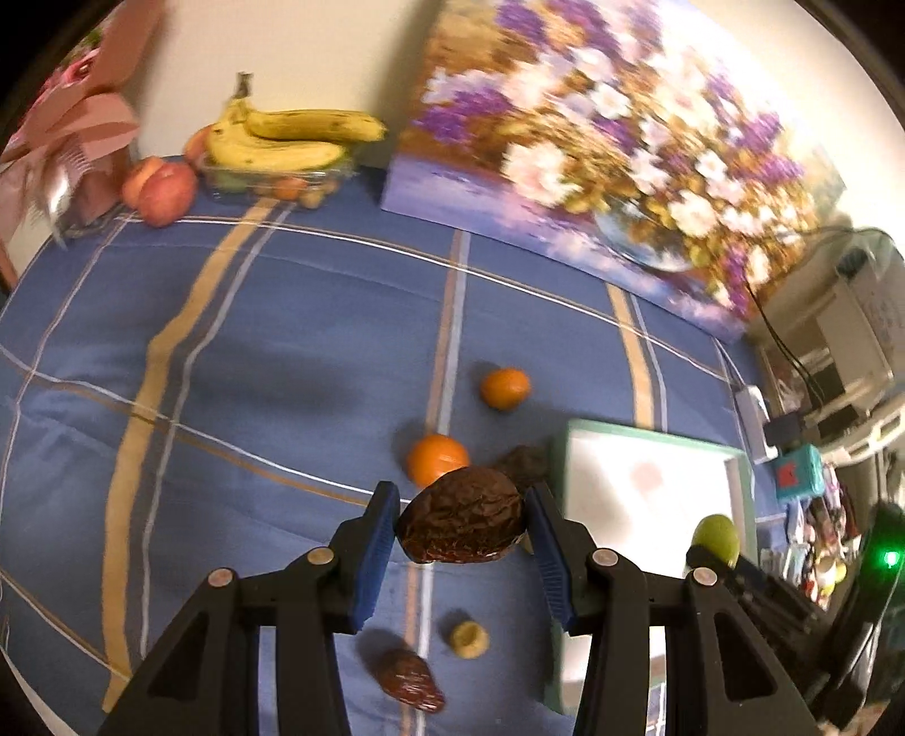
Prompt: Which way should the camera pan to push the floral painting further from the centre of the view, right or left?
A. right
B. left
Response: B.

Prompt: Rotate this picture by 180°. Which side is the floral painting on relative to the wrinkled dark brown fruit near [469, 514], right or left?
A. left
B. right
Response: A.

Prompt: Suppose a laser rangefinder on the camera measures both. Which reflection returns sooner, the floral painting or the wrinkled dark brown fruit near [469, 514]?
A. the floral painting
B. the wrinkled dark brown fruit
Response: B.

